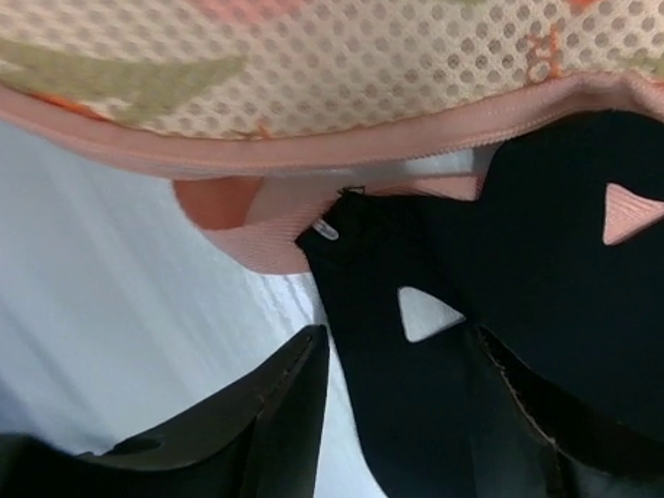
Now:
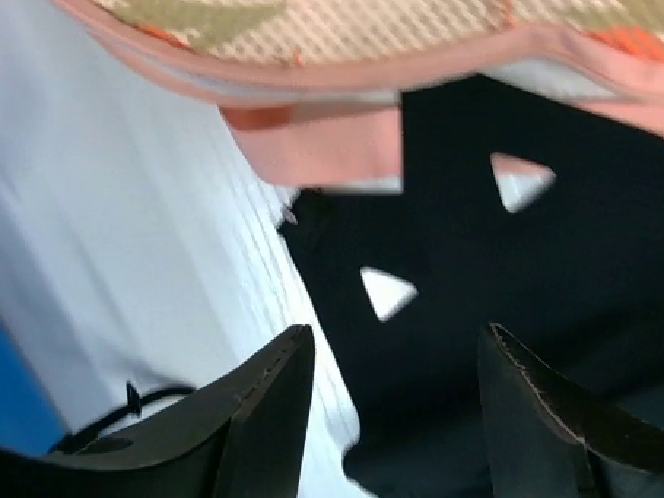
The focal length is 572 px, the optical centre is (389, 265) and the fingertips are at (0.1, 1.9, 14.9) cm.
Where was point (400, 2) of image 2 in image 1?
[405, 51]
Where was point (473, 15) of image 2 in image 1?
[506, 66]
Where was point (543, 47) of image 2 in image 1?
[597, 100]
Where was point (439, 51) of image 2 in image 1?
[457, 112]
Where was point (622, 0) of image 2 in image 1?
out of view
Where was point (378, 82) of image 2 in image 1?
[374, 154]
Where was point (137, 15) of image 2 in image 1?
[34, 81]
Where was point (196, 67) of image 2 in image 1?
[129, 154]
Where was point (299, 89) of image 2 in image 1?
[270, 169]
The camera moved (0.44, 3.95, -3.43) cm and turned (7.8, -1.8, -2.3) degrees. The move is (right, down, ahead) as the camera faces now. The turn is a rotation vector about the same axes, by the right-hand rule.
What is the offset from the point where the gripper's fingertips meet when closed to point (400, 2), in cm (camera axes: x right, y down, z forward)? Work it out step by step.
Match in image 1: (405, 51)
Lens distortion: small
With the camera's turn undone = (405, 51) rotated by (-7.8, 1.8, 2.3) degrees = (429, 137)
Disparity in y = 137 - 2 = 135 px
Pixels from centre = 137 - 265 = -128 px
Depth = (focal length × move down - pixels from centre × move ahead) / disparity = (572 × 3.95 - (-128) × (-3.43)) / 135 = (2259.4 - 439.04) / 135 = 1820.36 / 135 = 13.5 cm
Right of the camera = (x - centre x) × depth / focal length = (400 - 389) × 13.5 / 572 = 0.3 cm
Down from the camera = (y - centre y) × depth / focal length = (2 - 265) × 13.5 / 572 = -6.2 cm
Offset = (right, down, depth) - fingertips = (0.3, -6.2, 13.5) - (0.1, 1.9, 14.9) = (0.2, -8.1, -1.4) cm
Is that point where the fingertips would close? no
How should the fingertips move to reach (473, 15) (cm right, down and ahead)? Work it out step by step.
Match in image 1: (506, 66)
Lens distortion: small
With the camera's turn undone = (506, 66) rotated by (-7.8, 1.8, 2.3) degrees = (526, 154)
Disparity in y = 154 - 15 = 139 px
Pixels from centre = 154 - 265 = -111 px
Depth = (focal length × move down - pixels from centre × move ahead) / disparity = (572 × 3.95 - (-111) × (-3.43)) / 139 = (2259.4 - 380.73) / 139 = 1878.67 / 139 = 13.5 cm
Right of the camera = (x - centre x) × depth / focal length = (473 - 389) × 13.5 / 572 = 2.0 cm
Down from the camera = (y - centre y) × depth / focal length = (15 - 265) × 13.5 / 572 = -5.9 cm
Offset = (right, down, depth) - fingertips = (2.0, -5.9, 13.5) - (0.1, 1.9, 14.9) = (1.9, -7.8, -1.4) cm
Is that point where the fingertips would close? no
